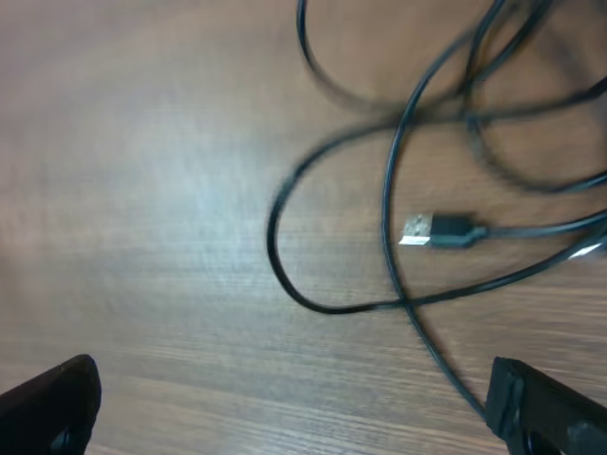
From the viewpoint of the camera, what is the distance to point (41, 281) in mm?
299

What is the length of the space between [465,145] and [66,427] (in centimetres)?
17.0

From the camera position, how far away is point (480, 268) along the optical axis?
17.2 cm

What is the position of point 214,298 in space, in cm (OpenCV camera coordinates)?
(-5.0, 4.0, 23.0)

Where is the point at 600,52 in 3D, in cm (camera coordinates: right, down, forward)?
(11.5, -6.8, 15.9)

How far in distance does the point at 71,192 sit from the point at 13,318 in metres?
0.113

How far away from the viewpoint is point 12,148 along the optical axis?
1.071ft

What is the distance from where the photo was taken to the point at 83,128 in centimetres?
29.0

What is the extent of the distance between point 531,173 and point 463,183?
2.6 centimetres

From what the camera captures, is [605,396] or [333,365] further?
[333,365]

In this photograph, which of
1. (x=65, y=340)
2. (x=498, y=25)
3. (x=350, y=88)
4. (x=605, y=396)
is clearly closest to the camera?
(x=605, y=396)

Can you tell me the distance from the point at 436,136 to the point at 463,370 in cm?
10.2

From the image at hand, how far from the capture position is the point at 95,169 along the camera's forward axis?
11.05 inches

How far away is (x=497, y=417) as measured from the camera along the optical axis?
0.313 feet

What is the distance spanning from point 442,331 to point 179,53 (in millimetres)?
219

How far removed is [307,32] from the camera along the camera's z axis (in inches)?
8.47

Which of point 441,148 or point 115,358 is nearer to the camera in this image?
point 441,148

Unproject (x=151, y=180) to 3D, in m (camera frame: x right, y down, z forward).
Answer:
(-0.096, -0.030, 0.257)

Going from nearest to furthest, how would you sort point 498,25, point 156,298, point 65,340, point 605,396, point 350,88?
point 605,396, point 498,25, point 350,88, point 156,298, point 65,340

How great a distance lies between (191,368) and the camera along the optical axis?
23.4 cm

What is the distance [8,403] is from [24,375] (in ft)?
0.962

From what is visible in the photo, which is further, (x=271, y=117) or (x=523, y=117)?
(x=271, y=117)

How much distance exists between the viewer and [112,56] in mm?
281
